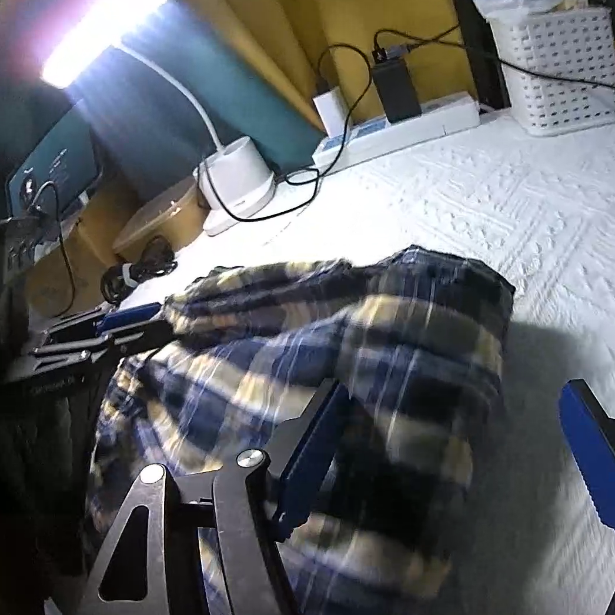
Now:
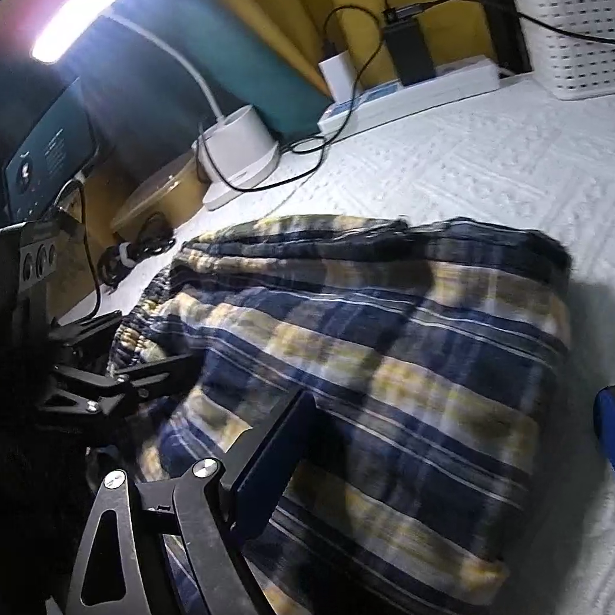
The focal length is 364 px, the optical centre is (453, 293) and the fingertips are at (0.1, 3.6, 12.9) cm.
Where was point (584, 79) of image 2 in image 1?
[556, 116]
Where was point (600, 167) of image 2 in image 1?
[565, 201]
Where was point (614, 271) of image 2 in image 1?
[570, 296]
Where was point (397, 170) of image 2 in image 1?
[384, 206]
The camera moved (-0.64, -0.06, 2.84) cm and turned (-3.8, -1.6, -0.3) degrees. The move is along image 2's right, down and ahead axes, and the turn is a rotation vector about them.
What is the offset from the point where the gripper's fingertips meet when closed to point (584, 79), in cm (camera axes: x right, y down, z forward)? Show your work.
Match in image 1: (556, 116)
Lens distortion: too large to triangulate
Estimated depth ≈ 24.2 cm
Right of the camera ≈ 10.5 cm
Down from the camera ≈ -17.3 cm
From the fingertips = (right, down, depth) - fingertips = (10.5, -17.3, 24.2) - (0.1, 3.6, 12.9) = (10.4, -20.9, 11.3) cm
Between the fingers? no
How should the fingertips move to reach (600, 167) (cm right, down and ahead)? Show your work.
Match in image 1: (565, 201)
Lens distortion: too large to triangulate
Estimated depth ≈ 19.4 cm
Right of the camera ≈ 8.7 cm
Down from the camera ≈ -7.5 cm
From the fingertips = (right, down, depth) - fingertips = (8.7, -7.5, 19.4) - (0.1, 3.6, 12.9) = (8.6, -11.1, 6.5) cm
Between the fingers? no
